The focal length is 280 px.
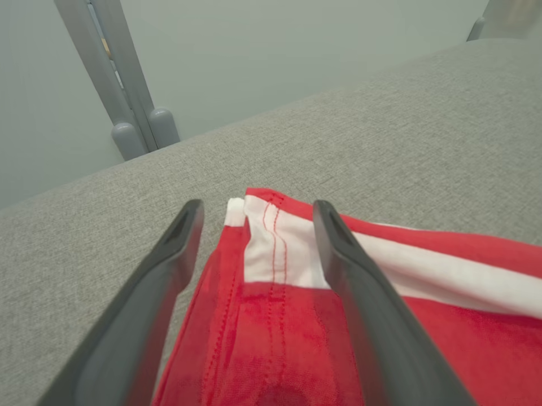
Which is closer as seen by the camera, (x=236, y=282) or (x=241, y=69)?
(x=236, y=282)

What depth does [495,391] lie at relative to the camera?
0.09m

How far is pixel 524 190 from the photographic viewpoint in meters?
0.17

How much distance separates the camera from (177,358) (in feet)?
0.33

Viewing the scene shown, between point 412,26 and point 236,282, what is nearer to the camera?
point 236,282

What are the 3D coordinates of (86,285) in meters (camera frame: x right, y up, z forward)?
(-0.090, -0.040, 0.128)

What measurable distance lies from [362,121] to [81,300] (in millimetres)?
229

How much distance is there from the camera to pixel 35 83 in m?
0.33

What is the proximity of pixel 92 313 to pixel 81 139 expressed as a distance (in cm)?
40.4

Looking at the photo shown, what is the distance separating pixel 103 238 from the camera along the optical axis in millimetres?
148

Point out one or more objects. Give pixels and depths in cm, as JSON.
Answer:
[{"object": "garment", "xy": [453, 338], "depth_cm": 10.6}]

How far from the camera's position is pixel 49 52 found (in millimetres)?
322

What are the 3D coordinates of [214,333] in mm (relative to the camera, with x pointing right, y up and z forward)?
(-21, -49, 104)

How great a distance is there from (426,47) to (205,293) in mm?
880

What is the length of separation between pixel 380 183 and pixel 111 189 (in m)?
0.18

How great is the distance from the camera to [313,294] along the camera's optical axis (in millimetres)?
118

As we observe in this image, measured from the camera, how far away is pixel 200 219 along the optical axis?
97 mm

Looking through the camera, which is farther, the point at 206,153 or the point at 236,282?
the point at 206,153
